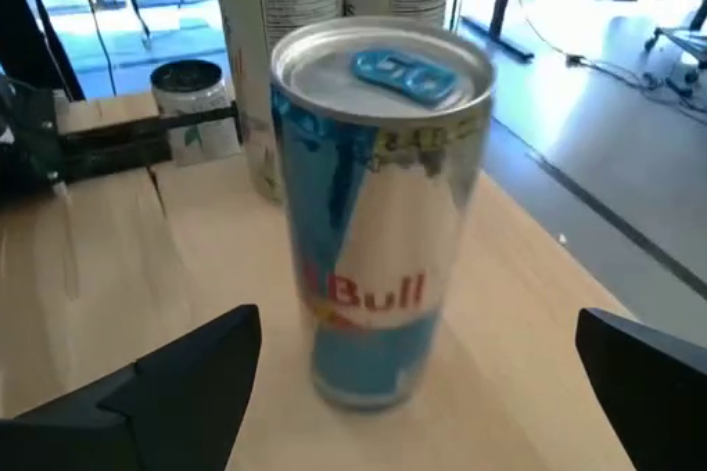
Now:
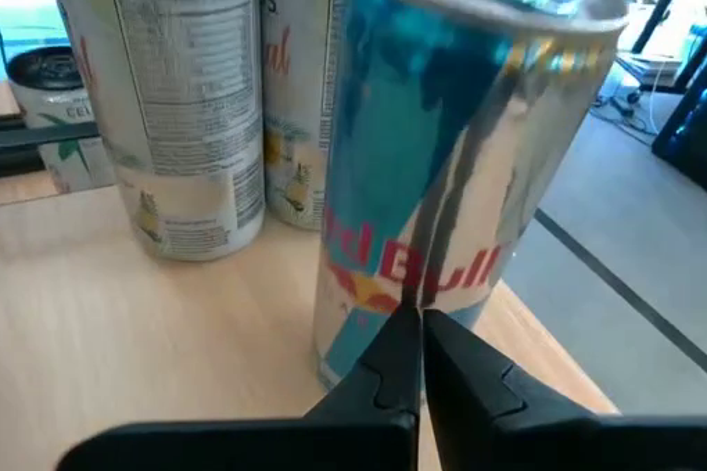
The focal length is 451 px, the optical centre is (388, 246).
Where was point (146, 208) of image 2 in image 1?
[267, 161]
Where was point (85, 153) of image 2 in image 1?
[203, 139]
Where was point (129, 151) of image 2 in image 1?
[261, 121]
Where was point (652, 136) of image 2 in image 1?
out of view
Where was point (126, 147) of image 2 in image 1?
[259, 118]
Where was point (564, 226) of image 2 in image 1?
[618, 211]
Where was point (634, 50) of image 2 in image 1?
[692, 27]
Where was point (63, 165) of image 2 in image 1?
[186, 149]
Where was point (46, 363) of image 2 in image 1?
[211, 263]
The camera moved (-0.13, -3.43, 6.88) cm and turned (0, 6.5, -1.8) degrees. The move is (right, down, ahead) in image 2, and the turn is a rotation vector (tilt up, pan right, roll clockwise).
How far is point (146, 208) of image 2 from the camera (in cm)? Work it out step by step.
Same point in image 1: (267, 161)
Lens distortion: small
Corrected for the turn = (267, 161) rotated by (0, -6.5, 1.8) degrees = (213, 153)
Disparity in x = 213 - 146 = 67 px
Pixels from centre = 213 - 388 = -175 px
Depth = (focal length * move right - pixels from centre * move ahead) / disparity = (451 * (-0.13) - (-175) * 6.88) / 67 = (-58.63 - (-1204)) / 67 = 1145.37 / 67 = 17.1 cm
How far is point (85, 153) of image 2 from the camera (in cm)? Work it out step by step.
Same point in image 1: (203, 139)
Lens distortion: small
Corrected for the turn = (203, 139) rotated by (0, -6.5, 1.8) degrees = (144, 126)
Disparity in x = 144 - 85 = 59 px
Pixels from centre = 144 - 388 = -244 px
Depth = (focal length * move right - pixels from centre * move ahead) / disparity = (451 * (-0.13) - (-244) * 6.88) / 59 = (-58.63 - (-1678.72)) / 59 = 1620.09 / 59 = 27.5 cm
